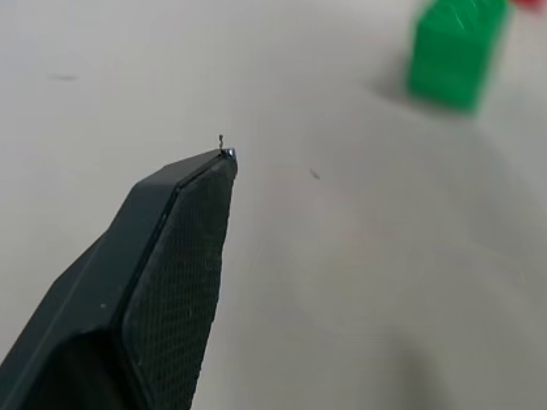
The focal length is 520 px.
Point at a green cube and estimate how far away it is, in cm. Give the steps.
Location: (460, 28)
Opposite edges: (416, 31), (492, 55)
Size in the image = √((492 − 416)² + (55 − 31)²) = 80 px
Real size ≈ 3.0 cm
Depth = focal length × real size ÷ size in the image = 520 × 3.0 ÷ 80 = 19.5 cm
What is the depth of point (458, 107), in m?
0.215
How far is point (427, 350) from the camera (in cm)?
14.0
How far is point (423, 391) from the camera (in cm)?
13.3
